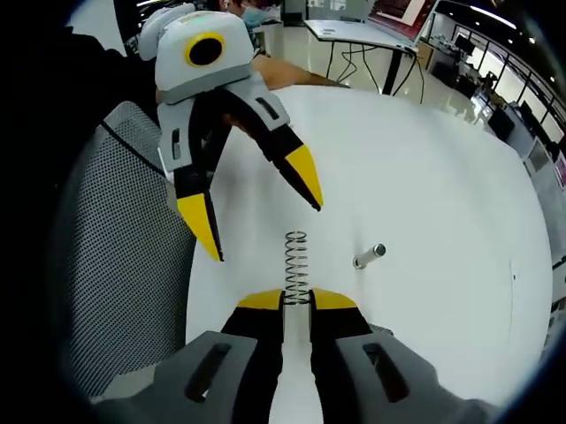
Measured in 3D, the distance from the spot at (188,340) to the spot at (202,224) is 165 mm.
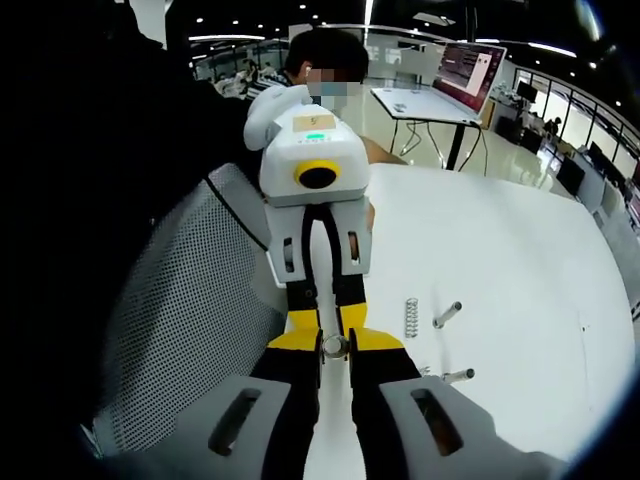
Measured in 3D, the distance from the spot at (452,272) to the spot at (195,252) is 351 mm.
